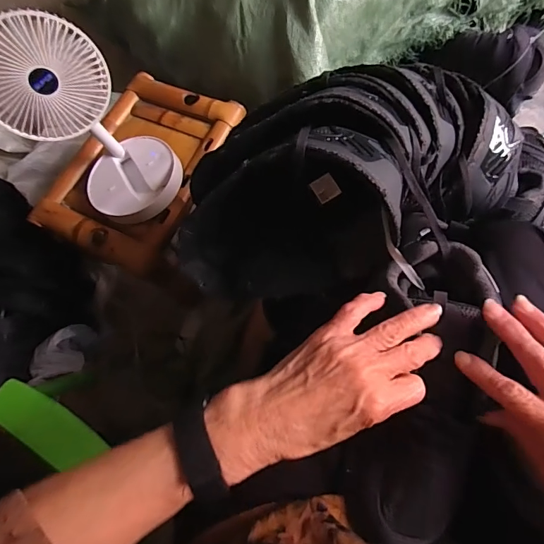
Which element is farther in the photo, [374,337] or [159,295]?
[159,295]

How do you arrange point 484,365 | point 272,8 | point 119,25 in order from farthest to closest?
point 119,25 > point 272,8 > point 484,365

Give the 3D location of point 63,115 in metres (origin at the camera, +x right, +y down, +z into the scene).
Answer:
(-0.299, -0.227, 0.576)

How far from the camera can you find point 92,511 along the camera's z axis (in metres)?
0.271

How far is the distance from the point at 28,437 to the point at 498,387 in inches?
25.61

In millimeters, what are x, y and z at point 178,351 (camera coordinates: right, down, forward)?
(-180, 148, 818)

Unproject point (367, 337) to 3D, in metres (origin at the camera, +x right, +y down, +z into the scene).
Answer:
(0.070, 0.046, 0.301)

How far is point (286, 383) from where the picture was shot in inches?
11.55

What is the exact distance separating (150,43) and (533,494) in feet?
3.481

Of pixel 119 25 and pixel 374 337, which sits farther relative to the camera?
pixel 119 25

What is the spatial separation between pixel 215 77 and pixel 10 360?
0.692 metres

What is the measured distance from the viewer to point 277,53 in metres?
0.718

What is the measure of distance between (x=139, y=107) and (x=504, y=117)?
0.690 m

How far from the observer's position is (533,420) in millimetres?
274

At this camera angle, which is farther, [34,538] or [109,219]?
[109,219]

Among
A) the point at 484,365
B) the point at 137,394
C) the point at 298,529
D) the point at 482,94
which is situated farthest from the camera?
the point at 137,394

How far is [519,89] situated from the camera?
68.5 centimetres

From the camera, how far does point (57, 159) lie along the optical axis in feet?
3.524

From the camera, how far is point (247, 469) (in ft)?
0.933

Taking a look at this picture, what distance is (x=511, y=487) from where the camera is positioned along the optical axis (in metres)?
0.335

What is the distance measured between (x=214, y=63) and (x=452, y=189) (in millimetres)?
606

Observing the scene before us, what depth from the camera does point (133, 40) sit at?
3.229 feet

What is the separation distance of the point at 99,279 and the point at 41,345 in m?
0.175
